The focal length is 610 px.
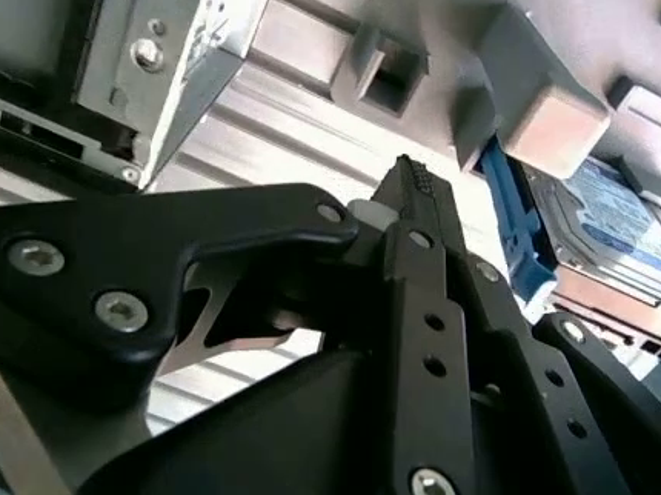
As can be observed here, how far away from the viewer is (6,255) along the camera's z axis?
2.98 inches

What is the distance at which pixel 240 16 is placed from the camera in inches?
12.53

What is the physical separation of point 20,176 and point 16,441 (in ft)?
0.48

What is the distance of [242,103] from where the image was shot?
1.175 feet

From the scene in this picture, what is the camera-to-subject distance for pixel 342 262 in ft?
0.36

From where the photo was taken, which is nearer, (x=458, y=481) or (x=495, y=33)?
(x=458, y=481)

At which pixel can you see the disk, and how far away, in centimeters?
(620, 231), 26.2 centimeters

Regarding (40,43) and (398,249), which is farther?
(40,43)

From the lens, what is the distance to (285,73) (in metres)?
0.35

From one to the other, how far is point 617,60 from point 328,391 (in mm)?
306

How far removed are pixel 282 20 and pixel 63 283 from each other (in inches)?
11.19

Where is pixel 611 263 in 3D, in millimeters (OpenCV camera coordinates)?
(110, 6, 231)

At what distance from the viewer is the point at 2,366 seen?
0.245ft

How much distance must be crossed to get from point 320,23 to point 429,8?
5.9 centimetres

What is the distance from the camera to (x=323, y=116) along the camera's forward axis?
357 millimetres

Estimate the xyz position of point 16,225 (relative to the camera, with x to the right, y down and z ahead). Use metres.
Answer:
(-0.040, -0.003, 0.081)

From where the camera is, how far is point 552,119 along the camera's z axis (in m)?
0.20

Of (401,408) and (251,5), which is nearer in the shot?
(401,408)
